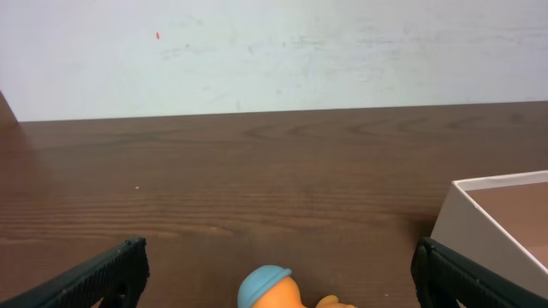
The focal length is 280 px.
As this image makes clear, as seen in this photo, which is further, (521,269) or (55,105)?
(55,105)

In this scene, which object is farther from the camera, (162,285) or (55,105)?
(55,105)

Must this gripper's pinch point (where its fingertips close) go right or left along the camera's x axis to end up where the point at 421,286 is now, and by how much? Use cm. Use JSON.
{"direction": "right", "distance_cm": 4.8}

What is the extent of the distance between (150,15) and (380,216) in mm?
514

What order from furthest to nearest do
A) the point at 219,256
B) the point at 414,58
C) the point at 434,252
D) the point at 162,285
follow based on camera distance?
the point at 414,58, the point at 219,256, the point at 162,285, the point at 434,252

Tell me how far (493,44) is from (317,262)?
578 millimetres

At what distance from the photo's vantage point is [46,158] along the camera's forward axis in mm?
472

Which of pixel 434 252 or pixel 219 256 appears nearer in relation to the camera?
pixel 434 252

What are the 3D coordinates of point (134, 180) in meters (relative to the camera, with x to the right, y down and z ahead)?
(-0.213, 0.038, 0.415)

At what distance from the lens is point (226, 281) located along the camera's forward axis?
10.61 inches

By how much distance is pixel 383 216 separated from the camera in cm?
33.7

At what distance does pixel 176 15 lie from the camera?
0.506m

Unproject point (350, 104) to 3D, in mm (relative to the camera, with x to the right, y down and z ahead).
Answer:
(164, -109, 611)

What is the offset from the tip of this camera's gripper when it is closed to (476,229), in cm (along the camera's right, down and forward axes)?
(15.0, 2.2, 10.9)

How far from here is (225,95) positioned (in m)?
0.591

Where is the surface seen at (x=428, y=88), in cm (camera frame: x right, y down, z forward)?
(33.0, -14.3, 59.8)

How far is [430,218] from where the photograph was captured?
1.089 ft

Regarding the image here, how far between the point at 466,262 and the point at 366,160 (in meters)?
0.382

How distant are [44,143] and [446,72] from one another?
812 mm

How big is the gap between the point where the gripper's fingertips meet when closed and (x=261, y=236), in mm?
230

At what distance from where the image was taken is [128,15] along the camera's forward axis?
1.651 ft

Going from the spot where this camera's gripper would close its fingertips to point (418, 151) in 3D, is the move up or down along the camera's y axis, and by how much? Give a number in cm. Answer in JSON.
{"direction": "up", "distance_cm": 3.8}

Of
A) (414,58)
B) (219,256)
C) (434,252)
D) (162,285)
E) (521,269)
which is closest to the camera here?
(434,252)

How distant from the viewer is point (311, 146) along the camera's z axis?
19.00 inches

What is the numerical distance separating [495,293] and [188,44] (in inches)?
22.62

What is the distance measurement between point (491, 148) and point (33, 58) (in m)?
0.860

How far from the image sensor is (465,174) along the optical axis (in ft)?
1.329
